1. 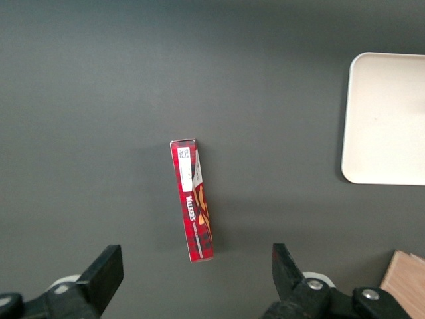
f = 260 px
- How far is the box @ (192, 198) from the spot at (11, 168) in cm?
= 37.7
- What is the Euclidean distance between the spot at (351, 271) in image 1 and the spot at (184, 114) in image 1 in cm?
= 50.5
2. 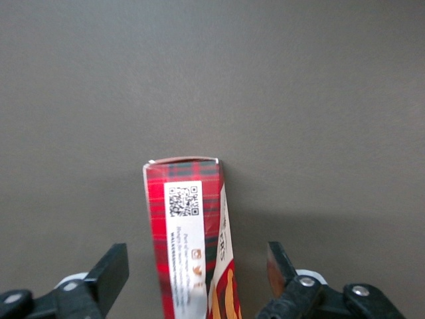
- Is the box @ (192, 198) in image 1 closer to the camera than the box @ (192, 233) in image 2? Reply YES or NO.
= NO.
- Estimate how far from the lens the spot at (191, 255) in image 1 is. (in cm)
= 50.0
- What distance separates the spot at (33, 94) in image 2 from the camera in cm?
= 23.8
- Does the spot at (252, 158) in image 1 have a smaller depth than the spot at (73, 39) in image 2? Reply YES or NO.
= NO.
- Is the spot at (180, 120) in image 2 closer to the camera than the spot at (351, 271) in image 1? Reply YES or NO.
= YES.
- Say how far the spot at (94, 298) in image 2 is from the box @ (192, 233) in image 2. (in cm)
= 5.1
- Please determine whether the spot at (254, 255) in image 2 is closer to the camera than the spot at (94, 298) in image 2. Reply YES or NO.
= NO.
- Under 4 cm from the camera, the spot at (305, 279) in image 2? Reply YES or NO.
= NO.
